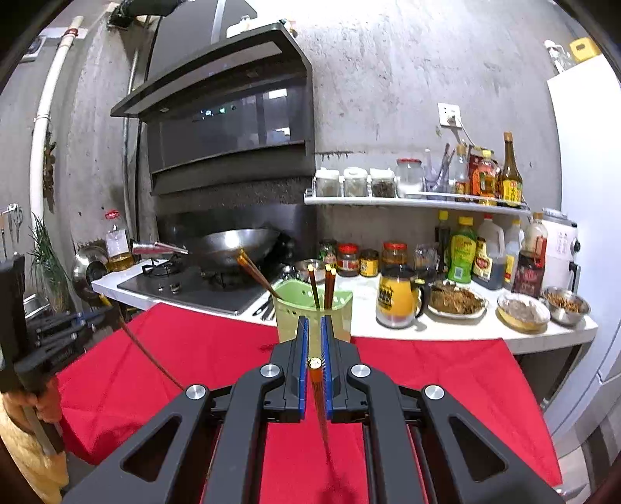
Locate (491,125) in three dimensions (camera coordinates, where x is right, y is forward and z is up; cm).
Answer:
(67.7, 59.8, 53.1)

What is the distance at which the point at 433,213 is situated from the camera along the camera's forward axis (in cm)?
77.7

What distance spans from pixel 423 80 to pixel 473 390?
97.1 cm

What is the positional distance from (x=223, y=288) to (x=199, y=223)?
1.548 feet

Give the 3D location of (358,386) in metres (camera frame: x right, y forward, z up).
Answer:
(0.015, 0.071, -0.040)

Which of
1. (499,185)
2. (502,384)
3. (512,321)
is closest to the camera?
(502,384)

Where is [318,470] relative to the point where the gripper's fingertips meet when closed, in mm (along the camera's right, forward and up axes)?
(5, 93, -228)

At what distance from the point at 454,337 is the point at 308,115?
2.727 feet

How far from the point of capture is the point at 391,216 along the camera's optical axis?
83.1 cm

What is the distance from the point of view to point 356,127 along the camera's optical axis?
0.759m

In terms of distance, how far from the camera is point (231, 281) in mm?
798

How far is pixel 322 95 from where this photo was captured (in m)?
0.745

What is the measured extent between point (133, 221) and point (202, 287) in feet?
2.863

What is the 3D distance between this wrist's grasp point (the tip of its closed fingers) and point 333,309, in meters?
0.256

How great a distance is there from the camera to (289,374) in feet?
0.256

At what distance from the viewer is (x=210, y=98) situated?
76.9cm

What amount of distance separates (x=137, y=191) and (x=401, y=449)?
1617 mm

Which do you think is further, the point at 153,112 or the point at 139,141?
the point at 139,141

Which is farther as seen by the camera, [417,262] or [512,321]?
[417,262]

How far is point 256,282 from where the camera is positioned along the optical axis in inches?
31.95

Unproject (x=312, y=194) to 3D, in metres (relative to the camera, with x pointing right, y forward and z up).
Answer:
(-0.003, 0.791, 0.238)

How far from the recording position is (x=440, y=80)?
59.9 centimetres

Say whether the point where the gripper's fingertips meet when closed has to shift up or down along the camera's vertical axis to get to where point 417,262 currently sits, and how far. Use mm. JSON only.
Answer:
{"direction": "up", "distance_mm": 44}

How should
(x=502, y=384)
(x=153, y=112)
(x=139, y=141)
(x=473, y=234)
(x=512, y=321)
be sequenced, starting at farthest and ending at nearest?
(x=139, y=141) → (x=153, y=112) → (x=473, y=234) → (x=512, y=321) → (x=502, y=384)

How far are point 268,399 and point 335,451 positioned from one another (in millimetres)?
284

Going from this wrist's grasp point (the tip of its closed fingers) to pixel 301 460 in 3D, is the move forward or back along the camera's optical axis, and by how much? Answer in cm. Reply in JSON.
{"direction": "forward", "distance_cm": 10.8}

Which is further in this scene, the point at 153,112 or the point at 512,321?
the point at 153,112
